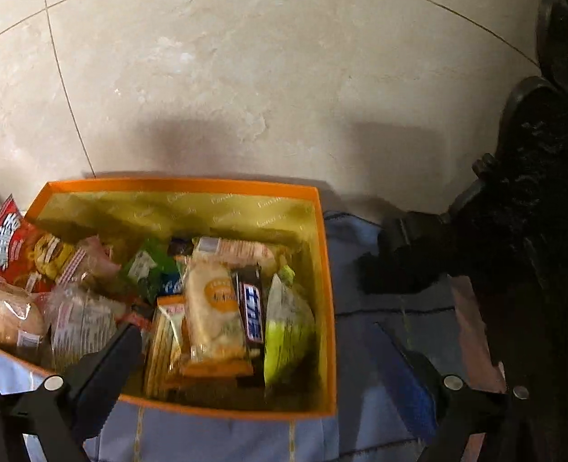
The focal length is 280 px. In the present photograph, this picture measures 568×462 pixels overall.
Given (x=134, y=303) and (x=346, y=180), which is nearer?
(x=134, y=303)

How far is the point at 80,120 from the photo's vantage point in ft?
0.962

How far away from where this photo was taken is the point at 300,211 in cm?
31.4

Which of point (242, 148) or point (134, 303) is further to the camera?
point (242, 148)

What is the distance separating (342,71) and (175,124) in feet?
0.714

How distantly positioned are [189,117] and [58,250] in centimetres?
22.4

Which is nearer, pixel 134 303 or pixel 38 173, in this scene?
pixel 134 303

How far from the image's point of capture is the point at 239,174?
389 mm

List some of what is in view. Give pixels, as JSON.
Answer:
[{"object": "rice cracker pack", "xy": [214, 312]}]

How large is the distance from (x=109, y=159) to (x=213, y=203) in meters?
0.197

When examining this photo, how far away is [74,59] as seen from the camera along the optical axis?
0.750 feet

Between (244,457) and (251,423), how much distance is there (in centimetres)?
3.9

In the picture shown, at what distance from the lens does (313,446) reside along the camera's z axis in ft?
0.742

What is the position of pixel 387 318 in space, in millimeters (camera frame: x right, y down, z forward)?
(138, 112, 339)

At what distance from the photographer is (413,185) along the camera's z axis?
1.340ft

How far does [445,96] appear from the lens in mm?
299

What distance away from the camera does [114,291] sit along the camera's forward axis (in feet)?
0.867

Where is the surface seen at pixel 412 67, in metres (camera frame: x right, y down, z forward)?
(0.162, -0.200, 0.275)
